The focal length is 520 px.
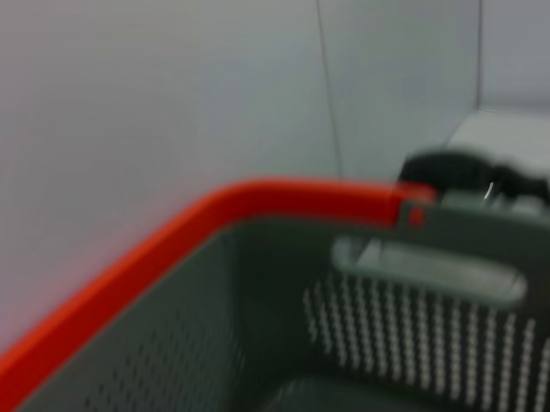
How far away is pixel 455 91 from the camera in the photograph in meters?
0.699

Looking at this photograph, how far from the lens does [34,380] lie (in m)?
0.250

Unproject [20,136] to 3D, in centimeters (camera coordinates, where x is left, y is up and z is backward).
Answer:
(11.3, 3.3, -23.9)

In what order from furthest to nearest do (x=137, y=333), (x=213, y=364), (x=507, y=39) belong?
(x=507, y=39), (x=213, y=364), (x=137, y=333)

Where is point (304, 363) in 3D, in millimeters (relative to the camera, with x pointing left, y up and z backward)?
(-27, -120, -409)

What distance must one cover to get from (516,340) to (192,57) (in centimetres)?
24.9

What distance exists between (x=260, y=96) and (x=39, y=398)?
234mm

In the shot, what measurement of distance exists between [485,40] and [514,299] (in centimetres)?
56.0

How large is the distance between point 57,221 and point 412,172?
0.959 feet

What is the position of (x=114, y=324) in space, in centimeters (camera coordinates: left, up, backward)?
(8.3, -6.2, -28.3)

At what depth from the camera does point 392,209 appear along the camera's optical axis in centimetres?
29.7

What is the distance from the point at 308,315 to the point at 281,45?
0.197 m

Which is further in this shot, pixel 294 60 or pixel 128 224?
pixel 294 60

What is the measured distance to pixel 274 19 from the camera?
0.370m

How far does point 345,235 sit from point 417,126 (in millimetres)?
342

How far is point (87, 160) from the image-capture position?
0.269 m

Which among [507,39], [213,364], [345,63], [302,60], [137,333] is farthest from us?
[507,39]

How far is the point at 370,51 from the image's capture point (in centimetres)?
49.3

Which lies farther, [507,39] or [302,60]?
[507,39]

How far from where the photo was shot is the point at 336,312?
36.6 centimetres

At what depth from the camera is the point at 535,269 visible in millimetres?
265

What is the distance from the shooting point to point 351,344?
37.8cm

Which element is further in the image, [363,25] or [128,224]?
[363,25]
